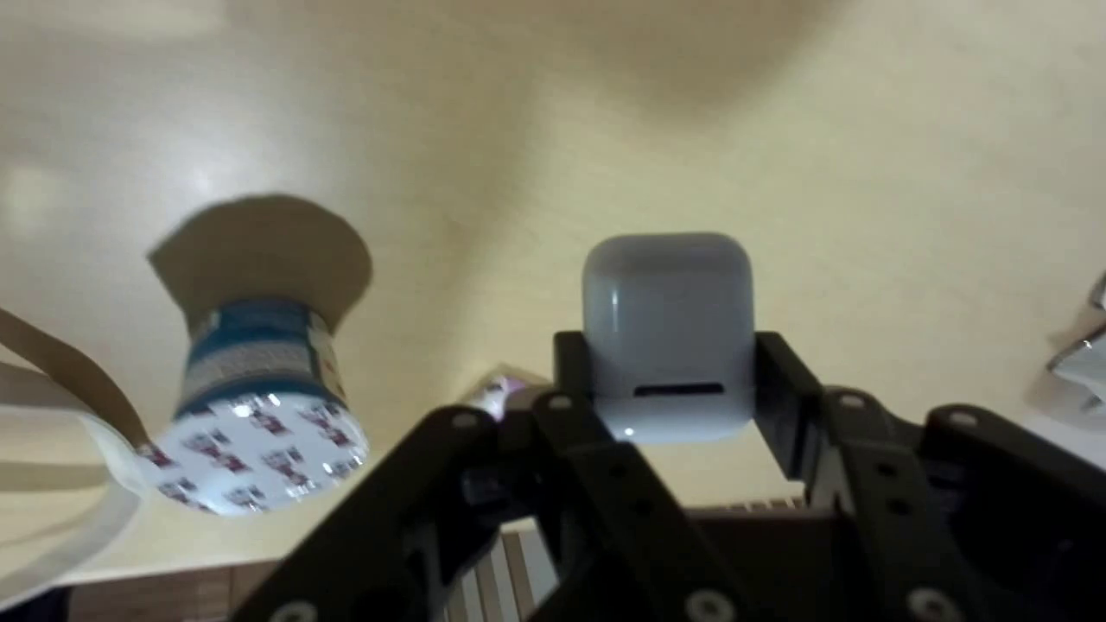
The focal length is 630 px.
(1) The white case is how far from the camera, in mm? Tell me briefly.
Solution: 155 mm, roughly.
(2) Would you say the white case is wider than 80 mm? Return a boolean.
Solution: False
